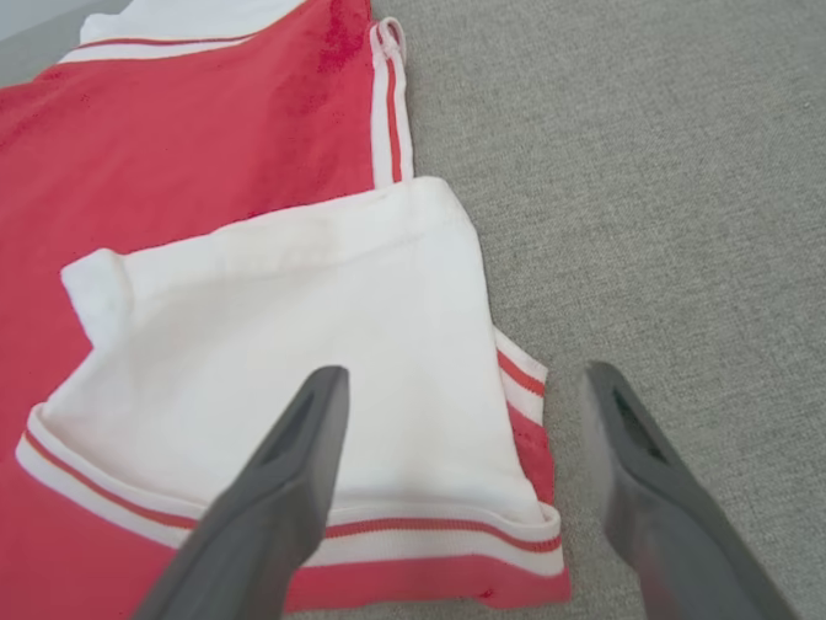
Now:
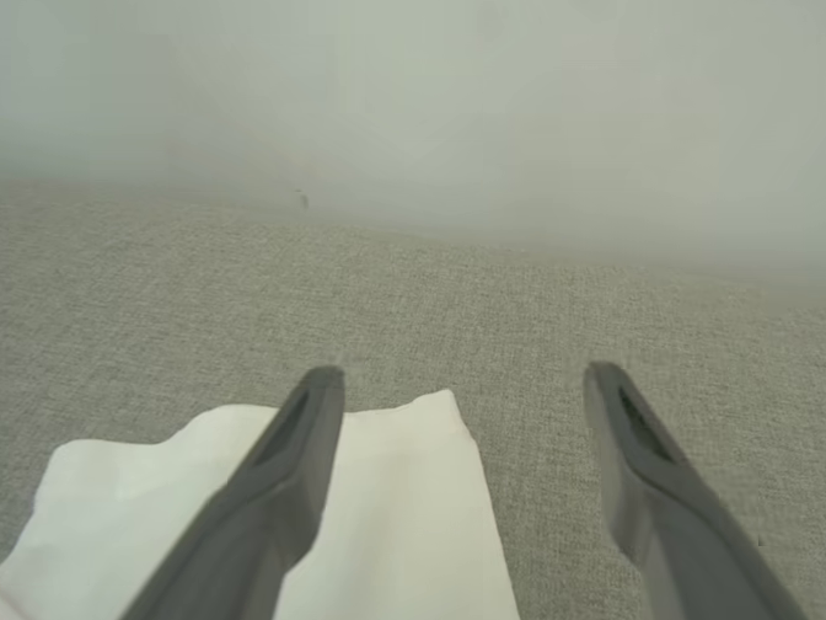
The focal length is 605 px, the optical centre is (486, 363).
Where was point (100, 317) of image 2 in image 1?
[53, 33]
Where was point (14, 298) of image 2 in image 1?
[2, 52]
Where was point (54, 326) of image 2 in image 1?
[31, 45]
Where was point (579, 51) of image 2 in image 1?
out of view
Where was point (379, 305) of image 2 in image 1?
out of view
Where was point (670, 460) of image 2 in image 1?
on the gripper
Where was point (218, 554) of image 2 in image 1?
on the gripper
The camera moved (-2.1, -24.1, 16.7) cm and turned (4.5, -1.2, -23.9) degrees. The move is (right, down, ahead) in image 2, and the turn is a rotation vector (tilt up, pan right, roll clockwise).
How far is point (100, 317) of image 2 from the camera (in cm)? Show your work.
Match in image 1: (53, 33)
Lens distortion: too large to triangulate
Estimated depth ≈ 21.0 cm
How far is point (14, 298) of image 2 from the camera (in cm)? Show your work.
Match in image 1: (2, 52)
Lens distortion: too large to triangulate
Estimated depth ≈ 21.6 cm
